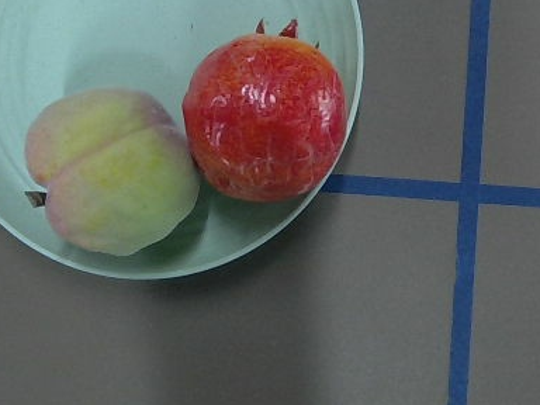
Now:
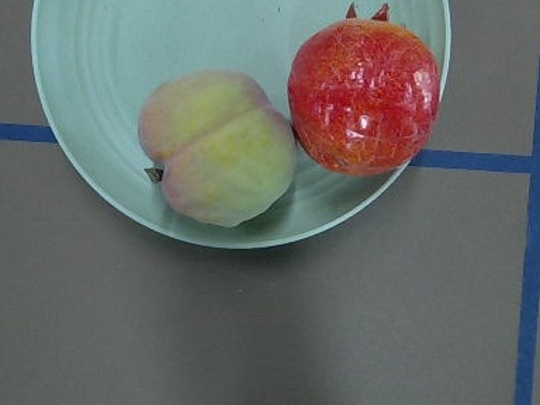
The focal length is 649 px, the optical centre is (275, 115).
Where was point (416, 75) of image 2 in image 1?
[312, 93]
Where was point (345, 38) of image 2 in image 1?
[238, 54]
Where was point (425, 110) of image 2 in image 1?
[321, 130]
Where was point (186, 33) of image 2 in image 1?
[97, 50]
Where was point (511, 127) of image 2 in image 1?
[436, 152]
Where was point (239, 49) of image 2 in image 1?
[152, 68]
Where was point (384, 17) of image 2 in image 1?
[293, 34]
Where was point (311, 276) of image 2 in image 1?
[225, 310]
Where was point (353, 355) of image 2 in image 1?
[269, 397]
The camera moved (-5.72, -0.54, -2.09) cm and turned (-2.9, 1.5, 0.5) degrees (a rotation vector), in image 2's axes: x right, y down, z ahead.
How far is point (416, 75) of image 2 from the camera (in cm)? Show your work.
Match in image 1: (312, 93)
Lens distortion: small
Corrected for the turn = (312, 93) rotated by (2.9, -1.5, -0.5) degrees = (295, 60)
Parallax in x = 295 - 416 = -121 px
Pixels from centre = 295 - 275 = 20 px
Depth = (focal length * move right - pixels from centre * move ahead) / parallax = (649 * (-5.72) - 20 * (-2.09)) / (-121) = (-3712.28 - (-41.8)) / (-121) = -3670.48 / (-121) = 30.3 cm
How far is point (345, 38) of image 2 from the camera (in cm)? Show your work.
Match in image 1: (238, 54)
Lens distortion: small
Corrected for the turn = (238, 54) rotated by (2.9, -1.5, -0.5) degrees = (220, 21)
Parallax in x = 220 - 345 = -125 px
Pixels from centre = 220 - 275 = -55 px
Depth = (focal length * move right - pixels from centre * move ahead) / parallax = (649 * (-5.72) - (-55) * (-2.09)) / (-125) = (-3712.28 - 114.95) / (-125) = -3827.23 / (-125) = 30.6 cm
